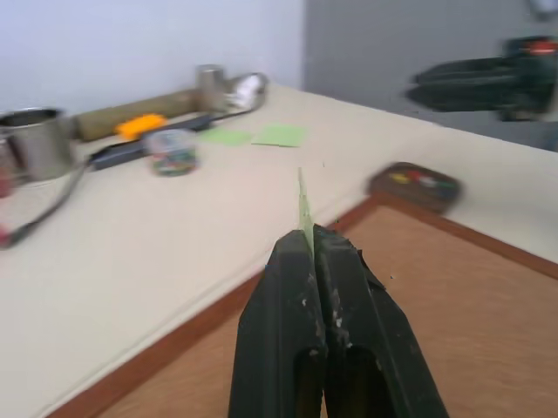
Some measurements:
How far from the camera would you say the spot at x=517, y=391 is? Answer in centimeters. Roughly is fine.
19 centimeters
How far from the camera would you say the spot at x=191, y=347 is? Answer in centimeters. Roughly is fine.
21 centimeters
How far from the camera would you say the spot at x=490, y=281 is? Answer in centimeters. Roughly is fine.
26 centimeters
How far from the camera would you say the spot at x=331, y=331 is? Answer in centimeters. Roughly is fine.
6 centimeters
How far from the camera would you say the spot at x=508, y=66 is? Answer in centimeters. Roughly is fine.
25 centimeters
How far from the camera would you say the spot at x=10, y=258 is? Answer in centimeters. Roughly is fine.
30 centimeters
